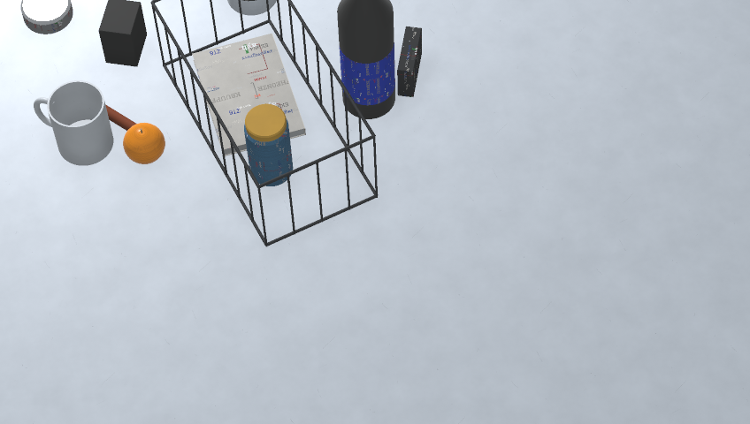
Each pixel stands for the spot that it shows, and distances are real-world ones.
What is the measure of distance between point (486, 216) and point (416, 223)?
11.4 cm

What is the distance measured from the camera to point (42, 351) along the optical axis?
3.089 meters

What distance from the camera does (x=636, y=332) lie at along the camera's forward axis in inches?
121.34

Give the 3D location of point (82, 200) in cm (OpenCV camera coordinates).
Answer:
(-47.1, -1.9, 323.3)

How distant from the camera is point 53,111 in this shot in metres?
3.232

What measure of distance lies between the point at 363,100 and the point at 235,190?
0.255 meters

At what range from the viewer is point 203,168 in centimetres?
326.0

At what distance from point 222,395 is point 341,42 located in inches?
23.10

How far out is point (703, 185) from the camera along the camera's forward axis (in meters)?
3.221

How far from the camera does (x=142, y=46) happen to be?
338.8 cm

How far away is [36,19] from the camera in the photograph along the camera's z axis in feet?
11.104

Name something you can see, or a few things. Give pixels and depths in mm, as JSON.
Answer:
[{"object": "mug", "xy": [78, 122], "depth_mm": 3309}]

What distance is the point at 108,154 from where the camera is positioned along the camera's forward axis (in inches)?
129.06

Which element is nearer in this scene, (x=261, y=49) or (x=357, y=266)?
(x=357, y=266)

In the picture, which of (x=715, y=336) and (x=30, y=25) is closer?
(x=715, y=336)

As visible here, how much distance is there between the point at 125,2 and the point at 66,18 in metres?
0.132

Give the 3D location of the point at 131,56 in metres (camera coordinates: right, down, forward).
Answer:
(-0.406, -0.260, 3.346)
